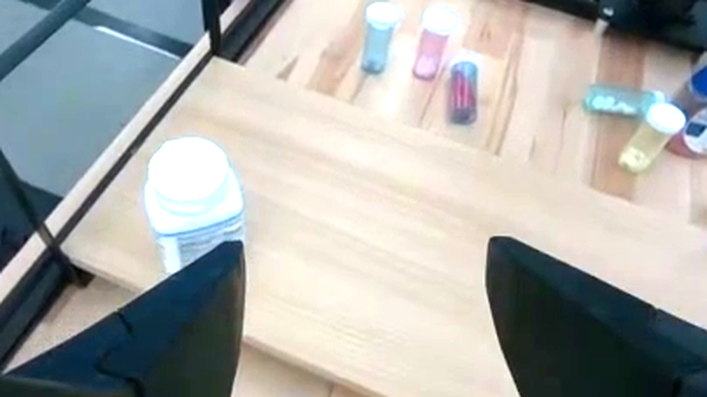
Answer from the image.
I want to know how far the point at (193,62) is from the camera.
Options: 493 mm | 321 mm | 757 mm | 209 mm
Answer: 493 mm
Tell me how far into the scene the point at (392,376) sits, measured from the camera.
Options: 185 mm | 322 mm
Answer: 322 mm
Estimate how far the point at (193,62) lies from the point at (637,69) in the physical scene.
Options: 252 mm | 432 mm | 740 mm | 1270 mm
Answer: 432 mm
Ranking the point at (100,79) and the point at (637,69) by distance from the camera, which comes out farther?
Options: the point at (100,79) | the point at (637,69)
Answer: the point at (100,79)
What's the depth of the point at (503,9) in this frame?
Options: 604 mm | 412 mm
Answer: 604 mm
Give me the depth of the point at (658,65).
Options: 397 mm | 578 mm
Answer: 578 mm
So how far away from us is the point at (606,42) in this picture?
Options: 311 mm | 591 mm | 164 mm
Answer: 591 mm
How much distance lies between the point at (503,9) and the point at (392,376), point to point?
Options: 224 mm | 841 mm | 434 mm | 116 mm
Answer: 434 mm
